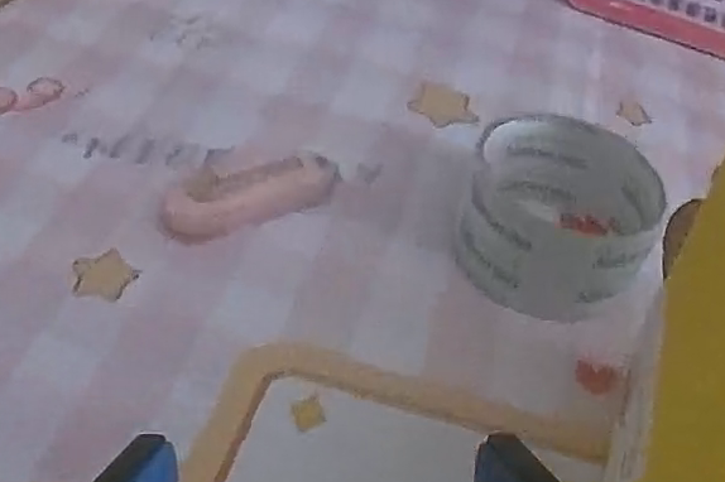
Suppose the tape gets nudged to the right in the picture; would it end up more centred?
no
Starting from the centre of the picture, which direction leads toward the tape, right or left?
right
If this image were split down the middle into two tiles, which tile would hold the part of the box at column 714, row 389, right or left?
right
